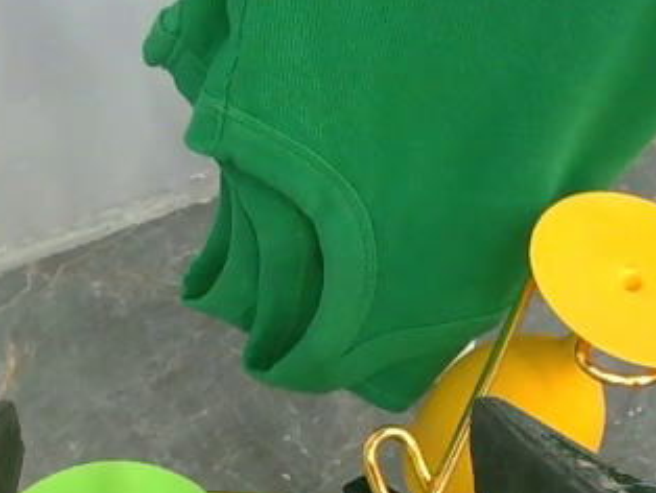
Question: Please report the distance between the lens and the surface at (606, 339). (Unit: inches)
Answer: 10.8

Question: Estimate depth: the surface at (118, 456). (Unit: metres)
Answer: 0.508

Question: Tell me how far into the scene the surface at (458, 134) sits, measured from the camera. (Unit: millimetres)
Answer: 295

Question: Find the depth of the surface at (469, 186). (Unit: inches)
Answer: 12.3

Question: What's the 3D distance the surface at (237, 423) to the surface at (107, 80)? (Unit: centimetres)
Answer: 23.4

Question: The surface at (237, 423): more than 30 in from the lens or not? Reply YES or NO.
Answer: NO

